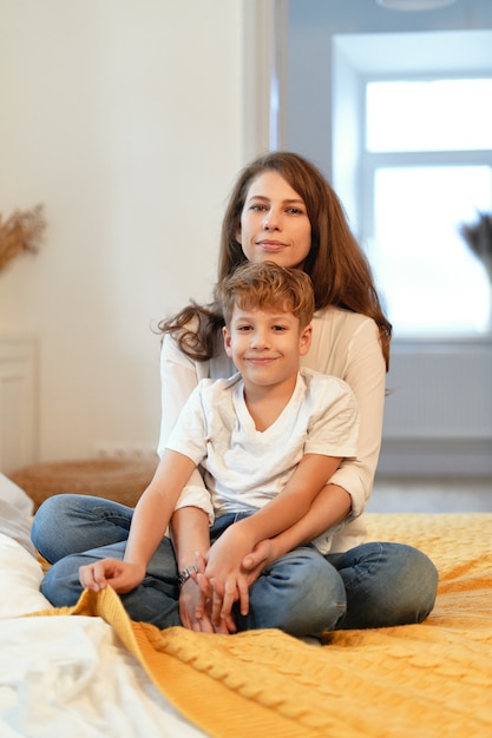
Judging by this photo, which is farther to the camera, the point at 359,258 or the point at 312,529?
the point at 359,258

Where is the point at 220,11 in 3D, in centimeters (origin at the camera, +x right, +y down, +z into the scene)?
(-10, -134, 394)

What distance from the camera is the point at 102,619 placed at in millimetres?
1364

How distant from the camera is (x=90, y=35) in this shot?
13.1 ft

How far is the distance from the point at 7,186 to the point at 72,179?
0.25 metres

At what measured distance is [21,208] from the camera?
4074 millimetres

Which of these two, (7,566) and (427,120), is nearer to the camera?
(7,566)

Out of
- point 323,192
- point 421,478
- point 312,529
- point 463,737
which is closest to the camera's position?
point 463,737

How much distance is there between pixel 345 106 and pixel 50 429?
2669 millimetres

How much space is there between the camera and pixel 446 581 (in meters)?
1.97

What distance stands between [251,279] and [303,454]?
283 millimetres

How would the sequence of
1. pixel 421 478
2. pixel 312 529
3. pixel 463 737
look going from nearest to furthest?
pixel 463 737, pixel 312 529, pixel 421 478

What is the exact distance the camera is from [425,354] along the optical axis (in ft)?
18.1

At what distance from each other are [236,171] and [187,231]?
30cm

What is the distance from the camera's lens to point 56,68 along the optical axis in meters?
4.03

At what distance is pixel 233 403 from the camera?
1.69m

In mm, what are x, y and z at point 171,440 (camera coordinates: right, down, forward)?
(-118, 114, 1673)

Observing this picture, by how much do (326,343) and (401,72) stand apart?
438 centimetres

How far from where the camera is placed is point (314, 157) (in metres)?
5.59

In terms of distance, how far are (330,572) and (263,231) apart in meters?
0.65

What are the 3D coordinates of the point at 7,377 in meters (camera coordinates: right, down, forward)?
(-0.89, 0.03, 3.91)

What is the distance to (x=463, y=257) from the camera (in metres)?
5.89

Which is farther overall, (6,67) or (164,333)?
(6,67)
